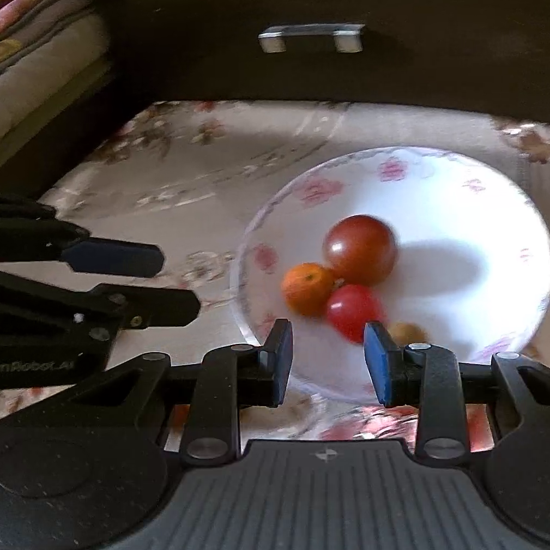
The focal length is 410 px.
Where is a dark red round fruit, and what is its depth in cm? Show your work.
Pixel: (360, 248)
Endpoints: (323, 243), (396, 256)
Apparent size = √((396 - 323)² + (256 - 243)²) = 74 px
True size ≈ 4.3 cm
Distance from the camera = focal length · true size / apparent size = 410 · 4.3 / 74 = 23.8 cm
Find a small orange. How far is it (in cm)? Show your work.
Pixel: (308, 287)
Endpoints: (294, 313), (319, 264)
Apparent size = √((319 - 294)² + (313 - 264)²) = 55 px
True size ≈ 3.2 cm
Distance from the camera = focal length · true size / apparent size = 410 · 3.2 / 55 = 23.9 cm
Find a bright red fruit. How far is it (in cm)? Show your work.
Pixel: (355, 312)
Endpoints: (335, 330), (373, 292)
Apparent size = √((373 - 335)² + (330 - 292)²) = 54 px
True size ≈ 2.9 cm
Distance from the camera = focal length · true size / apparent size = 410 · 2.9 / 54 = 22.0 cm
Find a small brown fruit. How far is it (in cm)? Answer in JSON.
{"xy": [406, 331], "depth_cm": 19.0}
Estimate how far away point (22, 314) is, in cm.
10.1
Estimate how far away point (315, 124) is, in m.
0.369
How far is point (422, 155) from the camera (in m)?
0.277
